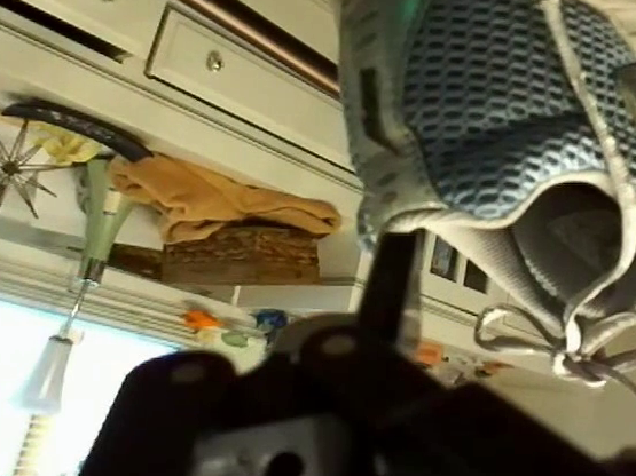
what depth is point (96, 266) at Around 1.95 m
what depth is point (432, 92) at Around 0.19 m
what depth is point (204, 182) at Around 1.81 m
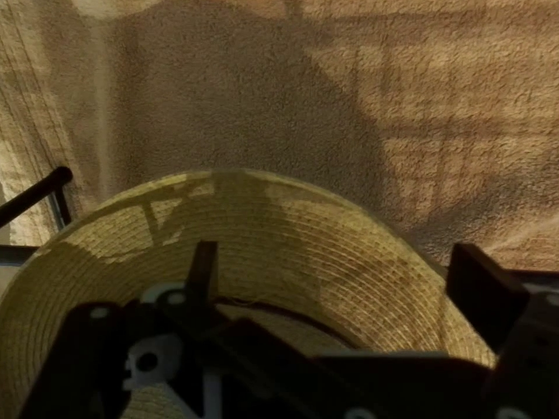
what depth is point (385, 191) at Around 0.37 m
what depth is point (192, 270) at Around 0.13 m
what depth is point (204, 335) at Around 0.09 m
